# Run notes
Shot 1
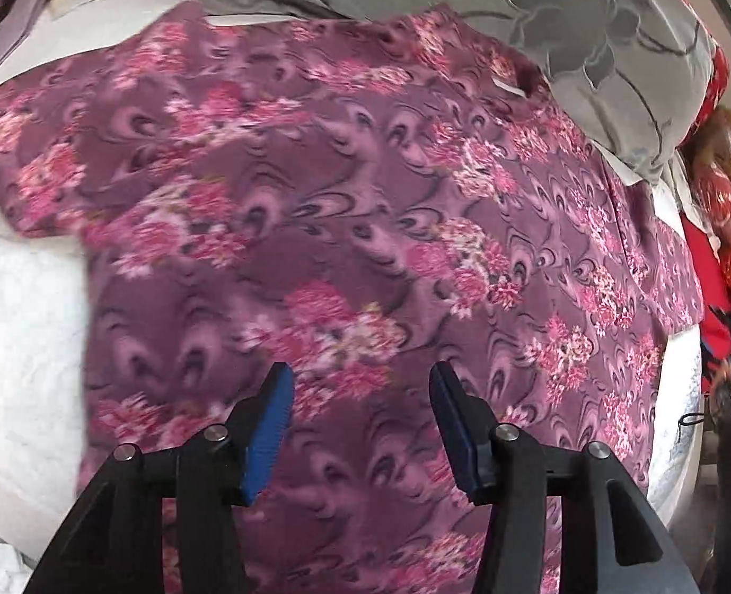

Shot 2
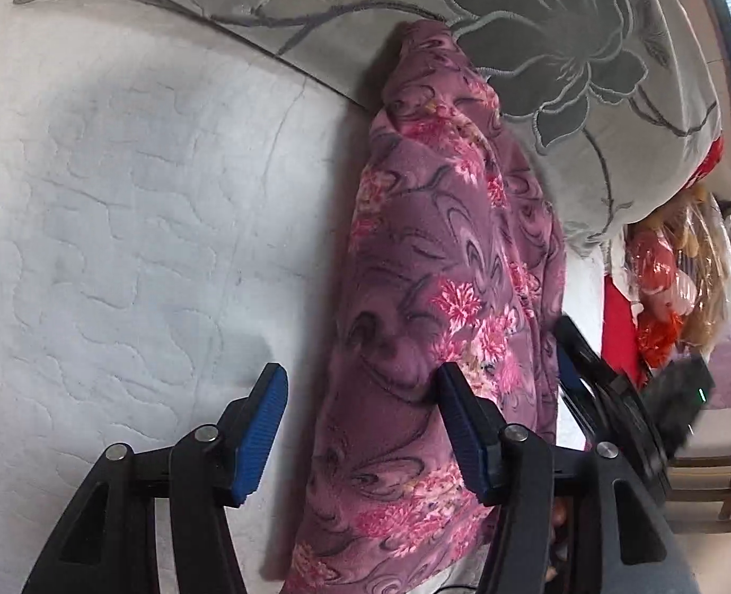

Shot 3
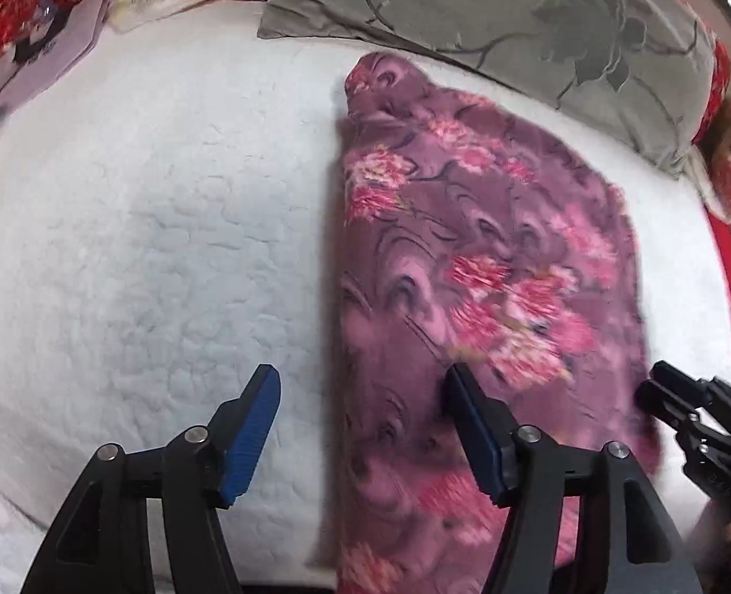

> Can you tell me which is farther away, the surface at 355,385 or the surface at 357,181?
surface at 357,181
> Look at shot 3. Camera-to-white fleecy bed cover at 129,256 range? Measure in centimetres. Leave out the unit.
13.1
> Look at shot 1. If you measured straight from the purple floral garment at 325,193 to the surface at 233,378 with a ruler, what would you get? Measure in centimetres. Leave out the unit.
10.0
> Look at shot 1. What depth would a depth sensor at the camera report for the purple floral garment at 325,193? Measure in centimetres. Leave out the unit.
16.0
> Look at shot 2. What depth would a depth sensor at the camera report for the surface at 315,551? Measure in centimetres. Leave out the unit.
10.5
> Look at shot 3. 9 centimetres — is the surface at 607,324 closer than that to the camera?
No.
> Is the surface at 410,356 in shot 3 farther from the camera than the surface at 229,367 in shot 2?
No.
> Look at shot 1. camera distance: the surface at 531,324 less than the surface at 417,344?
No.
